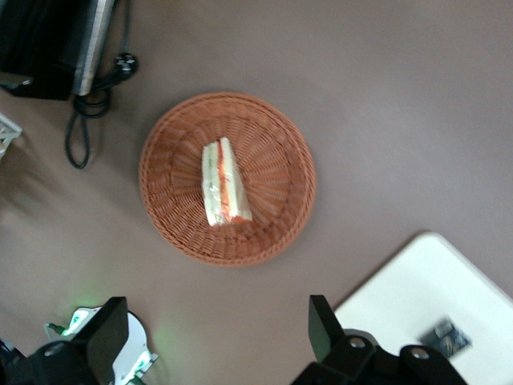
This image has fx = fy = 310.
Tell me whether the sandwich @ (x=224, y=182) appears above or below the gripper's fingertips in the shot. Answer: above
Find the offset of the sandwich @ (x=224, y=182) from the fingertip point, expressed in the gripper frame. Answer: left by 38 millimeters / up by 22 millimeters / forward by 317 millimeters
